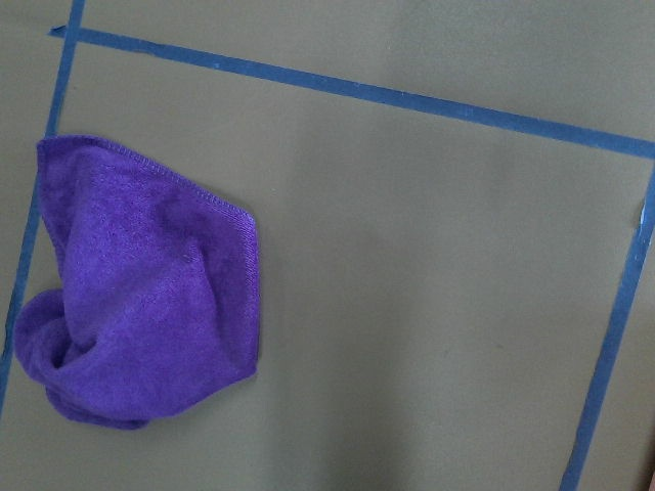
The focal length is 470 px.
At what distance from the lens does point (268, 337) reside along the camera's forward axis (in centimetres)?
32.7

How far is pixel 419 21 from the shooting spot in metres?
0.302

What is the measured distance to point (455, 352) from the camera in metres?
0.306

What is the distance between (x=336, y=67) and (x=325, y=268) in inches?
5.25

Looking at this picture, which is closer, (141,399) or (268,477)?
(141,399)

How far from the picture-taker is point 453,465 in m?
0.309

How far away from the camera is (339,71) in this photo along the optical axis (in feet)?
1.021

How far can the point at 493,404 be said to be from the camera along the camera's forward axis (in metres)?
0.303

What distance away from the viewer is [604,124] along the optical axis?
11.28 inches

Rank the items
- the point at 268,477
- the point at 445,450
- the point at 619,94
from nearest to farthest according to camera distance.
the point at 619,94
the point at 445,450
the point at 268,477

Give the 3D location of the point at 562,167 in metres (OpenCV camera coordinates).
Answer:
(0.144, -0.047, 0.291)

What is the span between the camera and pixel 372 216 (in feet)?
1.022

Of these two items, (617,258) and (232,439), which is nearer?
(617,258)

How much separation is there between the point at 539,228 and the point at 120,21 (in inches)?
12.53

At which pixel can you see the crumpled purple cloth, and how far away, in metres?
[142, 306], 0.282 metres

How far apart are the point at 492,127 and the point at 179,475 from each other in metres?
0.322

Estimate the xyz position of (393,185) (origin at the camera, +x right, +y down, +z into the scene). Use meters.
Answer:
(0.042, -0.038, 0.308)

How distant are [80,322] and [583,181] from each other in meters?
0.319
